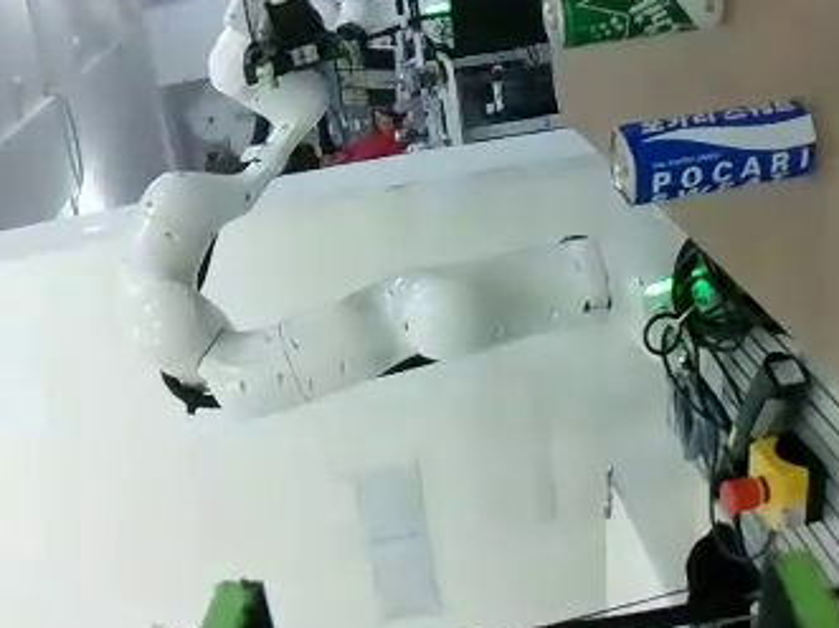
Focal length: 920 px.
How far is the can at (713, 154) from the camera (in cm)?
57.8
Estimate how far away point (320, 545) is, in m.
2.433
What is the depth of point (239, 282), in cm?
205.3
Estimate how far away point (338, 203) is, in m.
2.005
